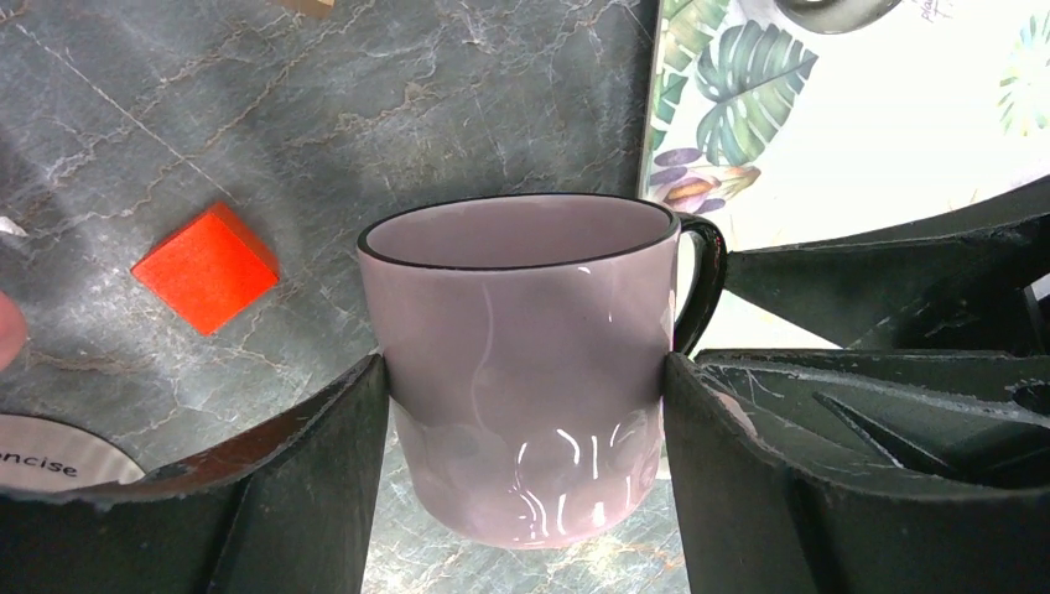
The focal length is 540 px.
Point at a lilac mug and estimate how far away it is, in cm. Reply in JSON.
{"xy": [519, 284], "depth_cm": 11.1}
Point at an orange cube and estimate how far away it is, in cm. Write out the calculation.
Location: (209, 269)
Opposite edges: (177, 233), (240, 310)
Size in the image = sqrt((240 - 177)^2 + (310 - 233)^2) = 99 px
Physical size ≈ 2.5 cm
Depth = focal length * physical size / size in the image = 540 * 2.5 / 99 = 13.6 cm
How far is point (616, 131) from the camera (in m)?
0.208
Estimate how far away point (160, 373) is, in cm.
16.5
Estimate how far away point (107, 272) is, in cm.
15.2
